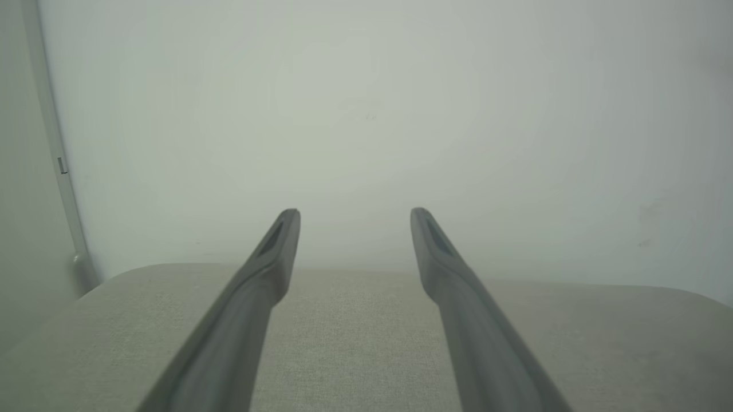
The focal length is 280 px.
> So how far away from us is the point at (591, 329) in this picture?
36.9 cm
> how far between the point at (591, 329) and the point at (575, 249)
39.7 cm
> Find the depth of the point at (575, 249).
69.6 cm
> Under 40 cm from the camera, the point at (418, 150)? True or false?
False
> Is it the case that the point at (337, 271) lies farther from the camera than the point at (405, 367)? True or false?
True
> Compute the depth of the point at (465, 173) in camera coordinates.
62.8 cm
